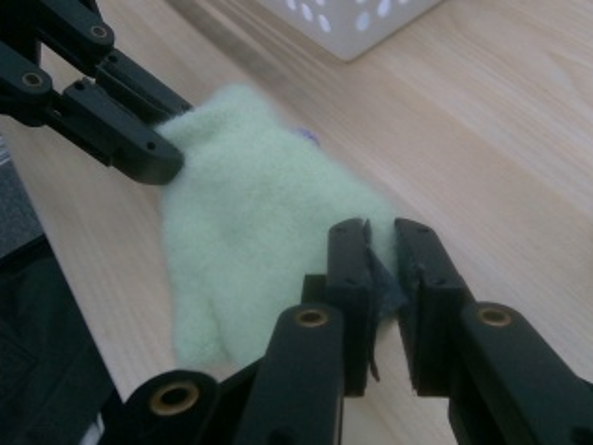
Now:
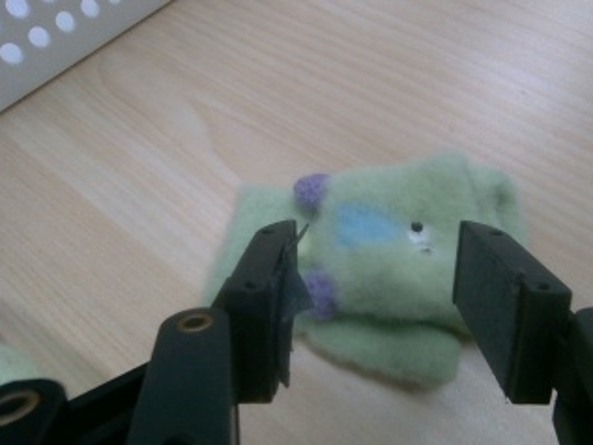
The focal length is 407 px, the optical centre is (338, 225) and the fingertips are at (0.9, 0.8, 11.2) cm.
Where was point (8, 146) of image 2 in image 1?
[385, 75]
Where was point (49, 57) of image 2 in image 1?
[419, 1]
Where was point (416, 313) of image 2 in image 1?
out of view
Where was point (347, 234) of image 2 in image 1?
out of view
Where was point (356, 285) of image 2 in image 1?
out of view
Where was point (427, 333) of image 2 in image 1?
out of view
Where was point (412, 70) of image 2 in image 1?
out of view
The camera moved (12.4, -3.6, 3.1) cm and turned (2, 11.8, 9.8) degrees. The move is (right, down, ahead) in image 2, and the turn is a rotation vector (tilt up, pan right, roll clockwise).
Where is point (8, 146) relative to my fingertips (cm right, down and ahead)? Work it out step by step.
In image 1: (385, 75)
Lens distortion: small
Corrected for the turn = (385, 75) rotated by (-2, -11.8, -9.8) degrees = (276, 92)
Shift in x = 276 − 8 = 268 px
Pixels from centre = 276 − 338 = -62 px
Depth = (focal length × move right − pixels from centre × move ahead) / shift = (407 × 12.4 − (-62) × 3.1) / 268 = (5046.8 − (-192.2)) / 268 = 5239 / 268 = 19.5 cm
Right of the camera ≈ -16.0 cm
Down from the camera ≈ -3.8 cm
From the fingertips = (right, down, depth) − fingertips = (-16.0, -3.8, 19.5) − (0.9, 0.8, 11.2) = (-16.9, -4.6, 8.3) cm
Between the fingers? no
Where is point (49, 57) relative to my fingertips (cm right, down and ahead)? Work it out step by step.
In image 1: (419, 1)
Lens distortion: small
Corrected for the turn = (419, 1) rotated by (-2, -11.8, -9.8) degrees = (297, 18)
Shift in x = 297 − 49 = 248 px
Pixels from centre = 297 − 338 = -41 px
Depth = (focal length × move right − pixels from centre × move ahead) / shift = (407 × 12.4 − (-41) × 3.1) / 248 = (5046.8 − (-127.1)) / 248 = 5173.9 / 248 = 20.9 cm
Right of the camera ≈ -15.0 cm
Down from the camera ≈ -8.8 cm
From the fingertips = (right, down, depth) − fingertips = (-15.0, -8.8, 20.9) − (0.9, 0.8, 11.2) = (-15.9, -9.6, 9.7) cm
Between the fingers? no
